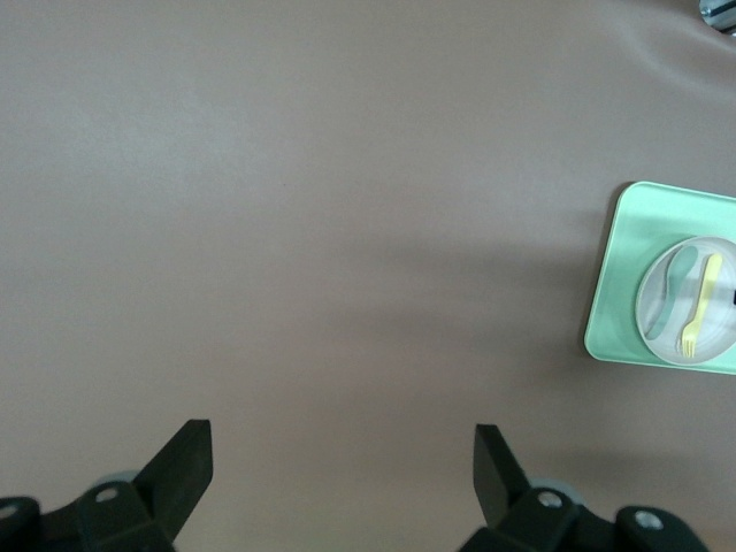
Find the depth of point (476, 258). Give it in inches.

24.4 in

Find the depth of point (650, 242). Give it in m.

0.650 m

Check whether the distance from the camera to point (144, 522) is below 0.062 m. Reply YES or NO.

NO

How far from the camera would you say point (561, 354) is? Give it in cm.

66.3 cm

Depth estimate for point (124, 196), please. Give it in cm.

54.4 cm

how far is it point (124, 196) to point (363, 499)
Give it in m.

0.528 m

